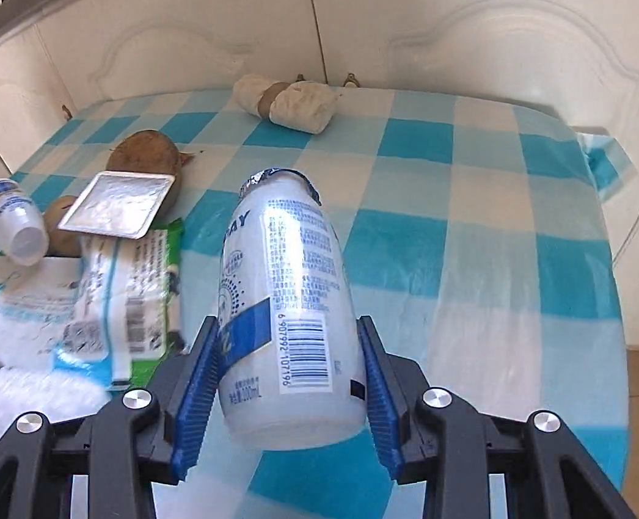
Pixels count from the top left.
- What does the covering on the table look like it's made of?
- Shiny plastic or vinyl
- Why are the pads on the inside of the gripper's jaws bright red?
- The pads on the inside of the jaws are blue, not red.
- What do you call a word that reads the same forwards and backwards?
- It's called a palindrome.
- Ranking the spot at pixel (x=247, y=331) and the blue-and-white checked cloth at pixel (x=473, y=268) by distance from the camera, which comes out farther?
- The blue-and-white checked cloth.
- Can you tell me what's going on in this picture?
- A black gripper with blue pads holds a mostly white can over a table with a checked cover, with packets, round brown objects and a rolled-up pale bundle lying around it.
